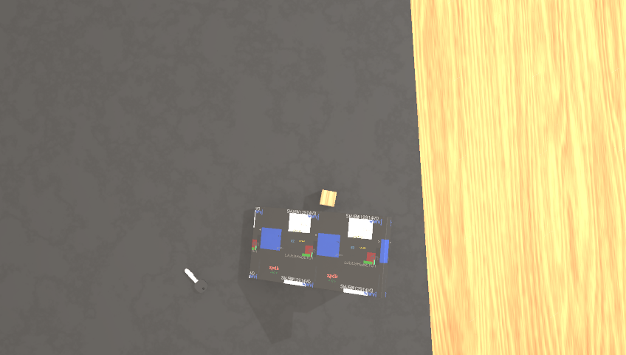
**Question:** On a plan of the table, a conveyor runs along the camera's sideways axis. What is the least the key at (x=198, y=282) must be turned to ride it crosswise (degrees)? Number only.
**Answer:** 43

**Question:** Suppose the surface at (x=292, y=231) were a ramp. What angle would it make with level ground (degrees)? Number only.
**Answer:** 29

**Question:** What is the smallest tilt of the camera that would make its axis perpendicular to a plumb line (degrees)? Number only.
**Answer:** 86

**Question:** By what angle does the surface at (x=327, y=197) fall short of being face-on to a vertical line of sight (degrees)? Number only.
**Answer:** 0

